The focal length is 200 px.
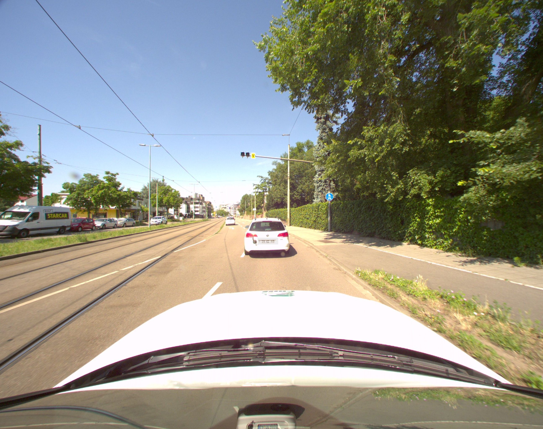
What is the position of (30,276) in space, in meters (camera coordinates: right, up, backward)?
(-6.22, -1.59, -5.17)

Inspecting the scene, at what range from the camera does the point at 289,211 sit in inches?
1044

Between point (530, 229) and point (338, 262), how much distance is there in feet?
17.6

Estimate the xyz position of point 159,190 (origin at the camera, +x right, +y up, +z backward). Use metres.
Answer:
(-35.10, 6.67, -61.67)

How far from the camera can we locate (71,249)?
9.55m

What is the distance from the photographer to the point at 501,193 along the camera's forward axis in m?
5.95

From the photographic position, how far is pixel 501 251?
623 cm

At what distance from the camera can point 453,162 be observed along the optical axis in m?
7.93

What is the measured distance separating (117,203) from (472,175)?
1664 inches

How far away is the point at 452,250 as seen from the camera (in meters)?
7.16

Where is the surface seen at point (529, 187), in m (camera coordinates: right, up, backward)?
(7.09, 0.70, -5.67)

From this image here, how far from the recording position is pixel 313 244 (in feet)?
31.3

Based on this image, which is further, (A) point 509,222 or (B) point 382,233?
(B) point 382,233

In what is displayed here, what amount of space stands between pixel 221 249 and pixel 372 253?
608 cm

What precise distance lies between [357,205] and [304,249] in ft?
19.7

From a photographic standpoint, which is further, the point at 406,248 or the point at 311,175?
the point at 311,175

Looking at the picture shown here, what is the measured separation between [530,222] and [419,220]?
317 centimetres

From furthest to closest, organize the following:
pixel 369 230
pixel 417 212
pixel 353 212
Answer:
pixel 353 212, pixel 369 230, pixel 417 212

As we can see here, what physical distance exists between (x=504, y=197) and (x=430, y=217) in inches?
92.9

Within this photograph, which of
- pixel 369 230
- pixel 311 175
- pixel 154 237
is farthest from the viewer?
pixel 311 175

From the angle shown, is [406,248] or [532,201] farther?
[406,248]

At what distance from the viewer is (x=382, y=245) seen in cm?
855

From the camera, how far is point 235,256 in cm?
745
